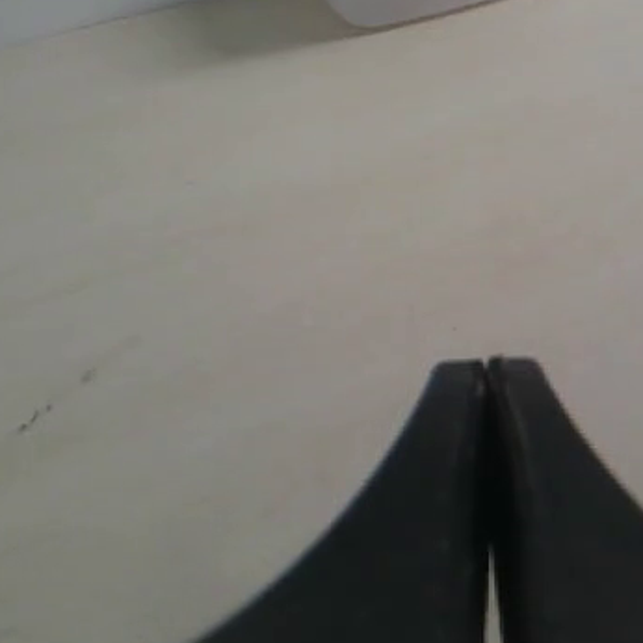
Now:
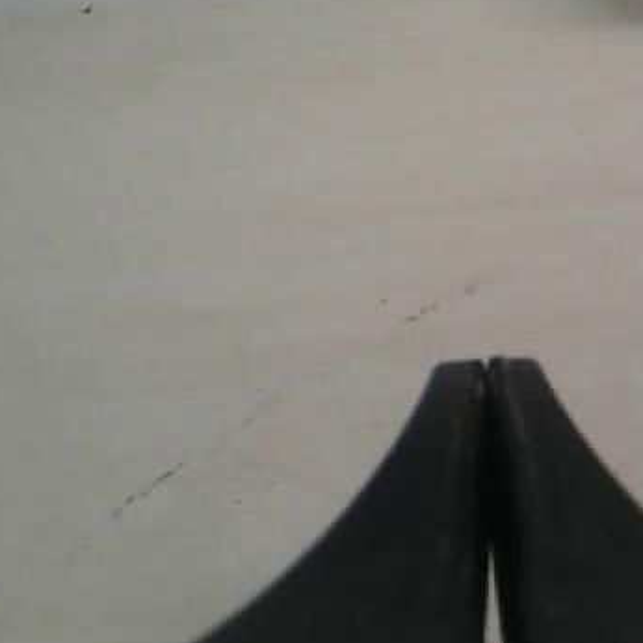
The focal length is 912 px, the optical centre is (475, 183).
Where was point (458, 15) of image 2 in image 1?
[42, 84]
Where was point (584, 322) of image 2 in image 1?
[217, 375]
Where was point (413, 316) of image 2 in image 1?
[24, 425]
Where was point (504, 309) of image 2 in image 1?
[129, 386]
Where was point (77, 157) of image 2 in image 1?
out of view
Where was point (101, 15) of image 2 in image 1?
out of view
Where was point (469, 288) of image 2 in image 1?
[87, 376]
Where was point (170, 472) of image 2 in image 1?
out of view
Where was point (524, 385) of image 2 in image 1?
on the gripper
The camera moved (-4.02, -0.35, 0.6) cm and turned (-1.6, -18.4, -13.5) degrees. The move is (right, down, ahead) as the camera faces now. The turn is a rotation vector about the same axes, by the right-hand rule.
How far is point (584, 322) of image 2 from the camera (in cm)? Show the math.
In image 1: (217, 375)
Lens distortion: small
With the camera's turn undone = (217, 375) rotated by (1.6, 18.4, 13.5) degrees = (482, 312)
Shift in x = 482 - 584 = -102 px
Pixels from centre = 482 - 475 = 7 px
Depth = (focal length × move right - pixels from centre × move ahead) / shift = (912 × (-4.02) - 7 × 0.6) / (-102) = (-3666.24 - 4.2) / (-102) = -3670.44 / (-102) = 36.0 cm
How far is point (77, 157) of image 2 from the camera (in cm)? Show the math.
In image 1: out of view, so can't triangulate
Depth by eye ≈ 49.3 cm
